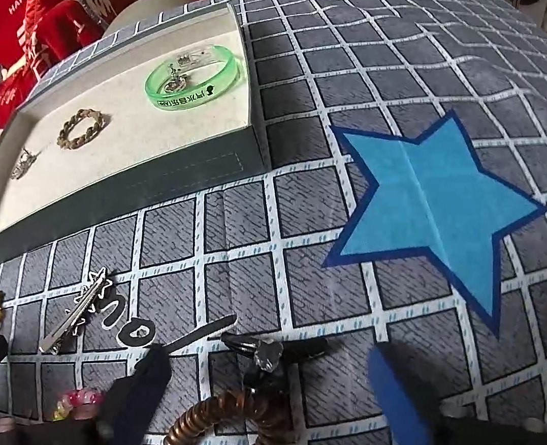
Q: Is the surface at column 217, row 392 less than 5 centimeters out from the lens?
A: no
Q: Is the surface at column 35, row 107 at less than 70 centimeters from the camera?
A: yes
Q: Say which is more distant from the camera: the surface at column 44, row 229 or the surface at column 503, row 189.
A: surface at column 44, row 229
Q: For the log: distance between the surface at column 217, row 392 and the surface at column 503, row 189 (cm)? Number only.
A: 18.0
Q: Distance from the surface at column 44, row 229 to the surface at column 207, row 134 (cm)? Number only.
A: 12.7
Q: Does the surface at column 354, row 80 lie beyond 14 centimeters of the camera?
A: yes
